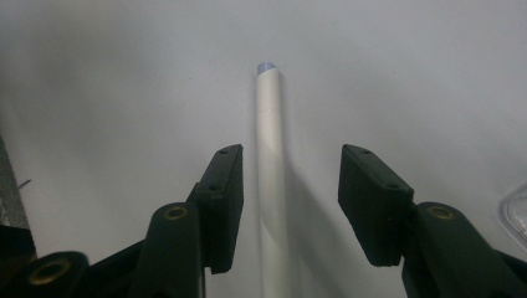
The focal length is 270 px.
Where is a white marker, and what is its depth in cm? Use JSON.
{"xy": [271, 175], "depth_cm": 13.0}
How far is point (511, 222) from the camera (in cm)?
11.9
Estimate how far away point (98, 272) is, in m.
0.058
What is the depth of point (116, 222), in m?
0.143
